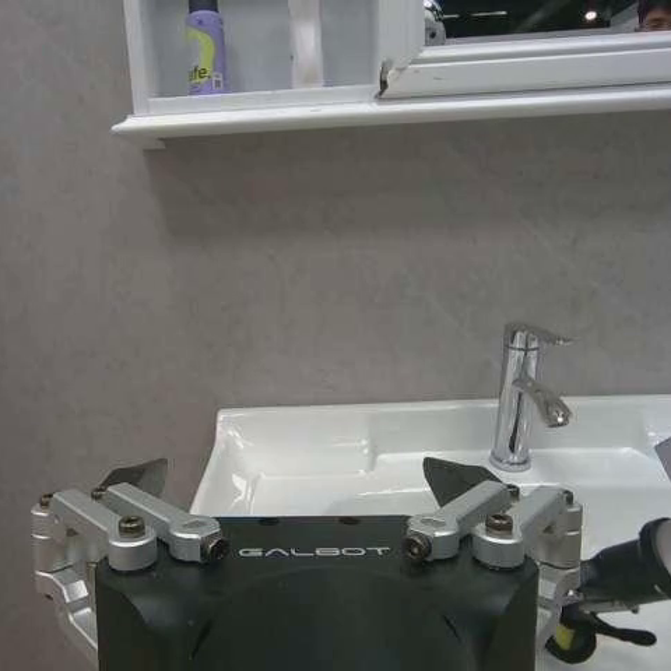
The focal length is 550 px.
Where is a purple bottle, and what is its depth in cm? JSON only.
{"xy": [204, 31], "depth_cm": 61.2}
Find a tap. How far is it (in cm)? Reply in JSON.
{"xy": [524, 338], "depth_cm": 65.3}
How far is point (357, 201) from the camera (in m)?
0.71
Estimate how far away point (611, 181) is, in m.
0.70
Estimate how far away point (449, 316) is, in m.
0.74
